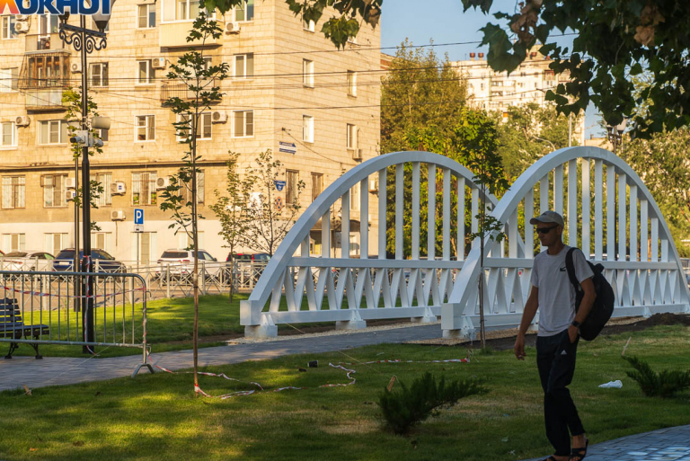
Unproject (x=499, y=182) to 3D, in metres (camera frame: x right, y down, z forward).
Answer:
(2.86, -0.88, 19.82)

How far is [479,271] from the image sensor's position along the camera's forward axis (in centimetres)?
2141

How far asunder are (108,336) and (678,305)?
19974 mm

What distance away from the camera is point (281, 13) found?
5611 centimetres

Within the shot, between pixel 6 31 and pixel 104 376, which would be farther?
pixel 6 31

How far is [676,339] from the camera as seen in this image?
2097 centimetres

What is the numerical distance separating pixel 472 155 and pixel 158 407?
1231 cm

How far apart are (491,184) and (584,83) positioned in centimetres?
1075

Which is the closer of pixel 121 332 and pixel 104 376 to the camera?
pixel 104 376

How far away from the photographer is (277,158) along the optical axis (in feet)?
183

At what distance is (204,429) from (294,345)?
964cm

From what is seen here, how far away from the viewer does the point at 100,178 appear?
2457 inches

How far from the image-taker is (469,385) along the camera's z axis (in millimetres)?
9442

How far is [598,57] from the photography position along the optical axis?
27.1ft

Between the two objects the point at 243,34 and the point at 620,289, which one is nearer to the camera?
the point at 620,289

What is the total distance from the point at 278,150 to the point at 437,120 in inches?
771

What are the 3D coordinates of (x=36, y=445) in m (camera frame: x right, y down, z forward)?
(-2.54, 1.77, 8.77)

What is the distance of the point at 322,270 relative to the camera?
2397 cm

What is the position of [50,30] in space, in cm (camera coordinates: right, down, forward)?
(-1756, -1196, 6382)

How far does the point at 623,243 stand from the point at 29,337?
1777 centimetres

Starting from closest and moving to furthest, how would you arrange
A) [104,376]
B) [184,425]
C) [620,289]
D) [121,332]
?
1. [184,425]
2. [104,376]
3. [121,332]
4. [620,289]

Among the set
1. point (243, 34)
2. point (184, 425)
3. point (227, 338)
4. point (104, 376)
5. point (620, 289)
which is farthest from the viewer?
point (243, 34)

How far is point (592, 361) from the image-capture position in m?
15.9
